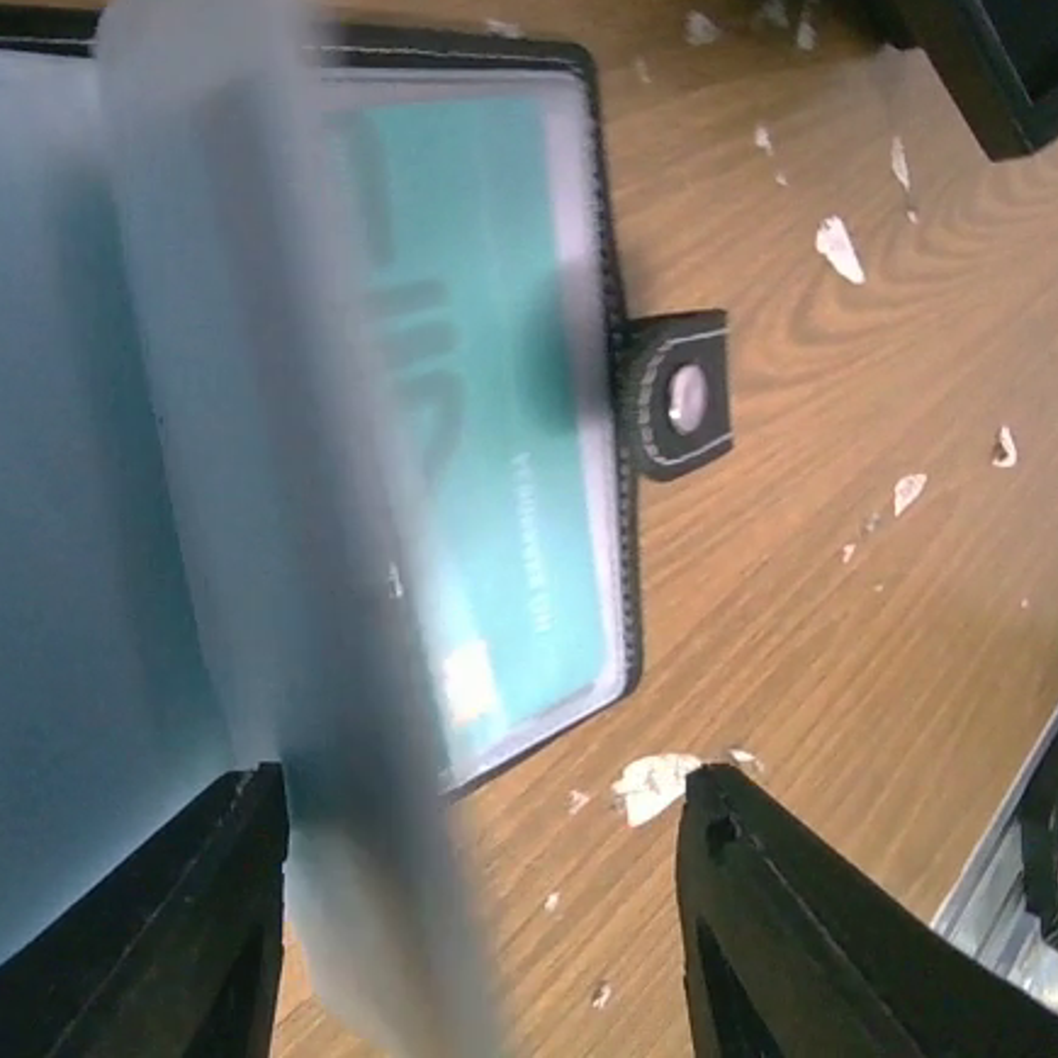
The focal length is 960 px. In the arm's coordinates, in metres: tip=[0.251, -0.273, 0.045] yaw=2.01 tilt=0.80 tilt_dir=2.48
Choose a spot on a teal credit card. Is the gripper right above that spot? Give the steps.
Teal credit card: pixel (453, 193)
Spot straight below the gripper: (293, 734)
Gap right in the image ≈ 0.019 m
Gap up in the image ≈ 0.067 m
Image right, in the arm's axes = (cos(yaw), sin(yaw)) = (cos(2.01), sin(2.01)) = (-0.425, 0.905)
Image up, in the arm's axes = (-sin(yaw), cos(yaw)) = (-0.905, -0.425)
Move = gap right × image right + gap up × image up = 0.019 × (-0.425, 0.905) + 0.067 × (-0.905, -0.425) = (-0.069, -0.011) m
New position = tip + move = (0.251, -0.273) + (-0.069, -0.011) = (0.182, -0.284) m
Length of the move = √((-0.069)² + (-0.011)²) = 0.070 m
Lined up (within 0.02 m)? 0.070 ≥ 0.02, so no
